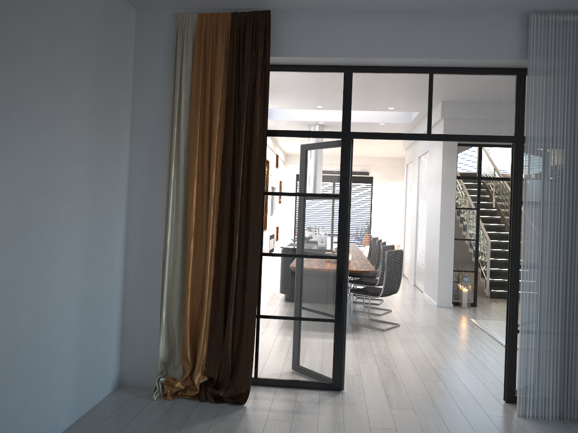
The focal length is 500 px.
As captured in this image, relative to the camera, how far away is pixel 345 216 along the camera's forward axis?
4148 mm

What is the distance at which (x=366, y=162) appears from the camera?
16.5 meters

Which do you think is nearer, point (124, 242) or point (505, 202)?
point (124, 242)

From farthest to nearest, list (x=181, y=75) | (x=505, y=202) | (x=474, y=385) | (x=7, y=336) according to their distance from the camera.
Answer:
(x=505, y=202)
(x=474, y=385)
(x=181, y=75)
(x=7, y=336)

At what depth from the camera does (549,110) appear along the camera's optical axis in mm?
3788

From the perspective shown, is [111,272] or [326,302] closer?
[111,272]

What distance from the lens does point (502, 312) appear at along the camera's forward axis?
786cm

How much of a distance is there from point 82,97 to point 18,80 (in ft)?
2.19

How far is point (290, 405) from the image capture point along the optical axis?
3.80 metres

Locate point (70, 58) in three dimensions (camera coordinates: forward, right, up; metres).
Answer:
(3.14, -1.37, 0.91)

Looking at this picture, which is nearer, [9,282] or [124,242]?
[9,282]

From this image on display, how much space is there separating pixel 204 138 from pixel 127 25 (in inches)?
42.5

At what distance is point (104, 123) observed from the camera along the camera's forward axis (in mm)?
3638

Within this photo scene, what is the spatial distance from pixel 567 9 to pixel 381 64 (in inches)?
55.9

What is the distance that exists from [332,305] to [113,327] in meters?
1.75

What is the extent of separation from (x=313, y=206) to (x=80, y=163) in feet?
6.00

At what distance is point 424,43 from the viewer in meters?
3.91

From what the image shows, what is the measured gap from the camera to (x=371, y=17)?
155 inches

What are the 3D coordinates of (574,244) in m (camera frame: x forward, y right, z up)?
(3.76, 2.15, -0.31)

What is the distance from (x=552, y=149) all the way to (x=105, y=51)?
11.1 feet

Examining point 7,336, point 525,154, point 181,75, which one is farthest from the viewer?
point 181,75

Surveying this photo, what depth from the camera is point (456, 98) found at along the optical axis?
410 centimetres

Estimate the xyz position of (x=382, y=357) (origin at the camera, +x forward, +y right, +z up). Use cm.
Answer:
(516, 96, -159)
